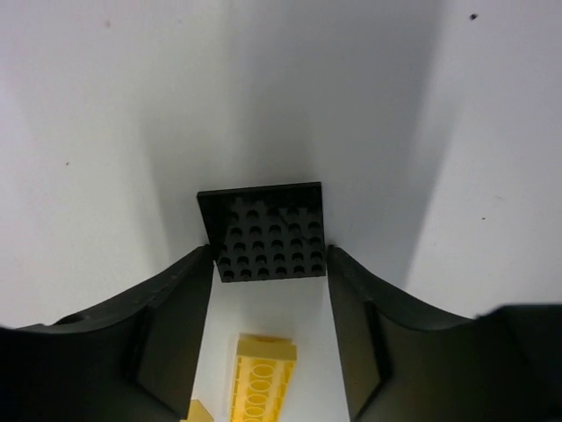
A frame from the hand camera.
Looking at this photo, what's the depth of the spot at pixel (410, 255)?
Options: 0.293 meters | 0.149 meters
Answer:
0.149 meters
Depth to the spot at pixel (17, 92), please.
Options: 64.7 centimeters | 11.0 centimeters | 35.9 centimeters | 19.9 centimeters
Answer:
11.0 centimeters
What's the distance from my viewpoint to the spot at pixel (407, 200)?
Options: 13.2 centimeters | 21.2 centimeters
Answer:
13.2 centimeters
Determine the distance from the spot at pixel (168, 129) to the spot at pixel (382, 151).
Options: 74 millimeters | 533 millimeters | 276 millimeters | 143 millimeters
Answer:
74 millimeters
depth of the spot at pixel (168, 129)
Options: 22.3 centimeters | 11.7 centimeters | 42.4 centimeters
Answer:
11.7 centimeters
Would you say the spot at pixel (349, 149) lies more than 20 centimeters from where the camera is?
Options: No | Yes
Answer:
No
